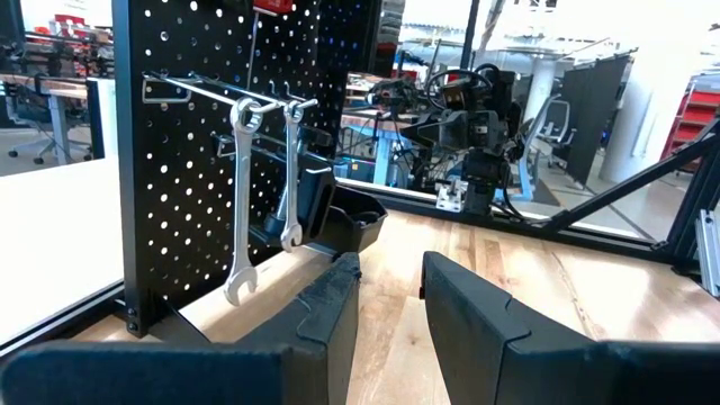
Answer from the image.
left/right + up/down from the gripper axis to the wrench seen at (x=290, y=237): Left by 6.8 centimetres / down by 6.8 centimetres
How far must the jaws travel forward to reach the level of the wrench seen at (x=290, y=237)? Roughly 16.7 centimetres
